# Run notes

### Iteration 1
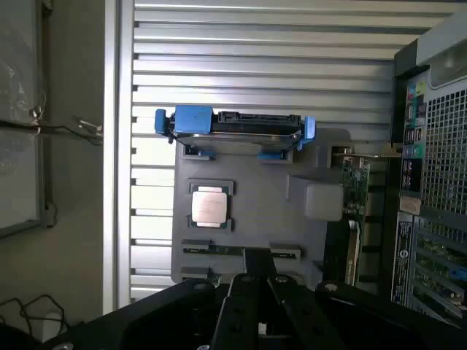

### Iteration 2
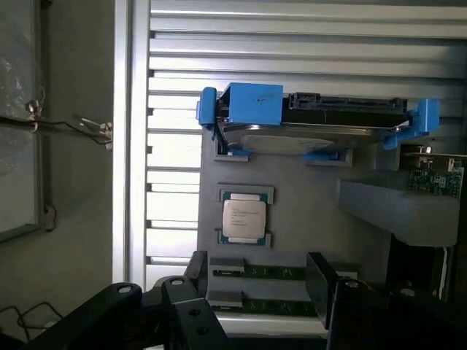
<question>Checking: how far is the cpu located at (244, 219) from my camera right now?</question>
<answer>285 millimetres</answer>
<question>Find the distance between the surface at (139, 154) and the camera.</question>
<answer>305 millimetres</answer>
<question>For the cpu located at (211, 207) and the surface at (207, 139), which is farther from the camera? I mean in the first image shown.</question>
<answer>the cpu located at (211, 207)</answer>
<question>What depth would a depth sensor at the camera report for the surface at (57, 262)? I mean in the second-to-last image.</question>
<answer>1231 millimetres</answer>
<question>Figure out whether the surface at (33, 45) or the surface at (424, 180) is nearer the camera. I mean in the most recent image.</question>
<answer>the surface at (424, 180)</answer>
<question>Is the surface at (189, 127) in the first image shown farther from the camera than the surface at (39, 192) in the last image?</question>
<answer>no</answer>
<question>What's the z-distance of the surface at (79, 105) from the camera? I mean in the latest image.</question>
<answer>1107 millimetres</answer>
